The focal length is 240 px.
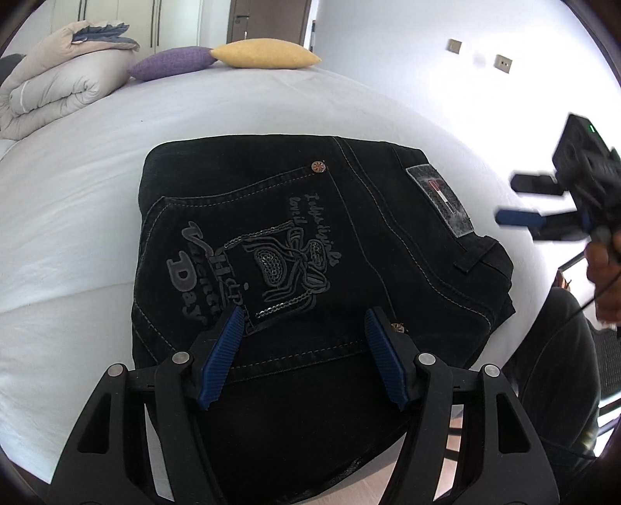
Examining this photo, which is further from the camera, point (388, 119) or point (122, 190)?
point (388, 119)

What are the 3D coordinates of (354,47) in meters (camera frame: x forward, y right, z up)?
(1.611, 0.449, 1.886)

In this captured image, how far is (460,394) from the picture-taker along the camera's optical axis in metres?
0.056

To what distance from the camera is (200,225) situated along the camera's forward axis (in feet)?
0.421

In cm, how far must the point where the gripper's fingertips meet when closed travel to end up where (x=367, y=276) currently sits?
4.0

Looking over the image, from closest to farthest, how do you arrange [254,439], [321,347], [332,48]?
[254,439] → [321,347] → [332,48]

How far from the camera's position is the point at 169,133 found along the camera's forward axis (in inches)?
11.41

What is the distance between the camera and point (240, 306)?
11.5 cm

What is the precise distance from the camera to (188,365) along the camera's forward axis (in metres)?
0.065

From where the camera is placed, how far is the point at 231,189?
146 millimetres

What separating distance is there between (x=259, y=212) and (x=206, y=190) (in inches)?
1.53

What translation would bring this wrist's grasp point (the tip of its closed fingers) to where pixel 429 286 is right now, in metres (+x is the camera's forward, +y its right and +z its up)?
(0.000, 0.075, 0.012)

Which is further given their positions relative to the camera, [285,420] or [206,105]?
[206,105]

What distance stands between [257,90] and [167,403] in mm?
648

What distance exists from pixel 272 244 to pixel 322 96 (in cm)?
56.1

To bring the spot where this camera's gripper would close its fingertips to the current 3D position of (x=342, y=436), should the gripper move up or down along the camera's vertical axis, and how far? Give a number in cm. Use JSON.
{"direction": "down", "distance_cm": 4.5}

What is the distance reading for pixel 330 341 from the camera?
10.9cm

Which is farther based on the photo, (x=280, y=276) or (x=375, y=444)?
(x=280, y=276)

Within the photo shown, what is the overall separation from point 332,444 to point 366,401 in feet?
0.084

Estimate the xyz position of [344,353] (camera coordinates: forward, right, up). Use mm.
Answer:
(106, 18, -50)

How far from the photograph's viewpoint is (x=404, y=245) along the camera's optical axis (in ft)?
0.477

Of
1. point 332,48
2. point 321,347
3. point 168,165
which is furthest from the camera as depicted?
point 332,48

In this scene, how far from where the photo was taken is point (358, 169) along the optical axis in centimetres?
17.3

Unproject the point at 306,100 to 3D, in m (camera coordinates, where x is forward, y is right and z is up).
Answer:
(0.478, 0.001, 0.346)

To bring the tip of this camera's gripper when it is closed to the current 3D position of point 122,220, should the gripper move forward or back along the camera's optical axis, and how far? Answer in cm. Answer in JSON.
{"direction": "forward", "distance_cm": 3.4}

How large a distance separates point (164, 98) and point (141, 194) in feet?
1.683
